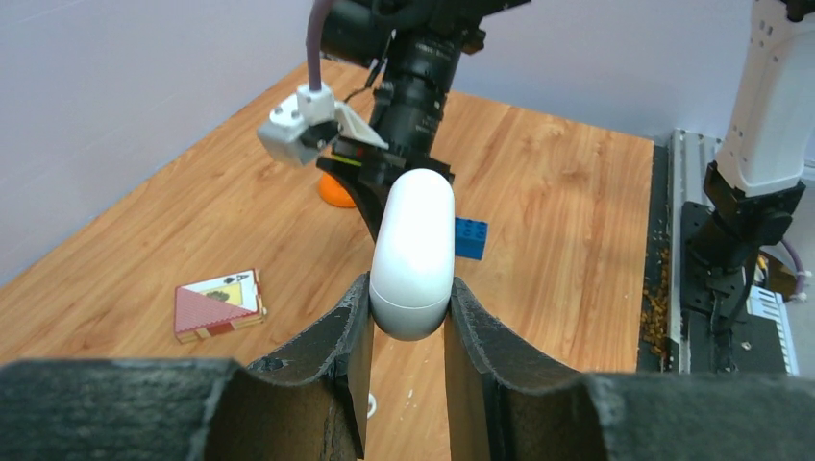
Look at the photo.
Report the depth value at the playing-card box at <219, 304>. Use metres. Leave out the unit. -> 0.459
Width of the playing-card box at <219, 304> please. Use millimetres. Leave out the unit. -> 91
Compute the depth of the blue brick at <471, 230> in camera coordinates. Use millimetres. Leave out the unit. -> 520
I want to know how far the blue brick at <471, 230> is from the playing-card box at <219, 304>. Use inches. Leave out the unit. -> 12.0
